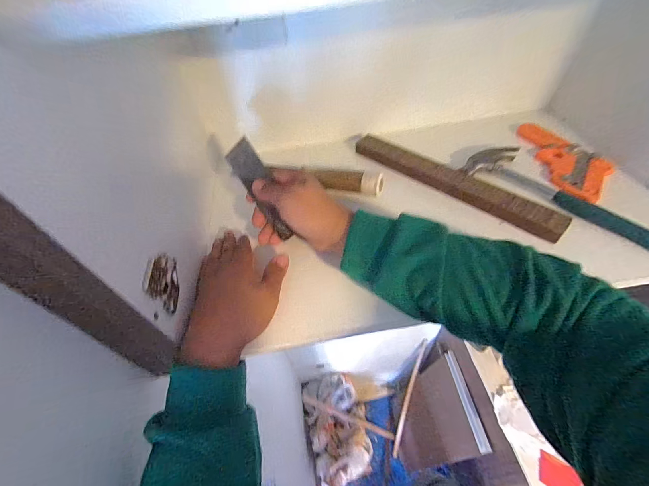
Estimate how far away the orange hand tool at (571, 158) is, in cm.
46.2
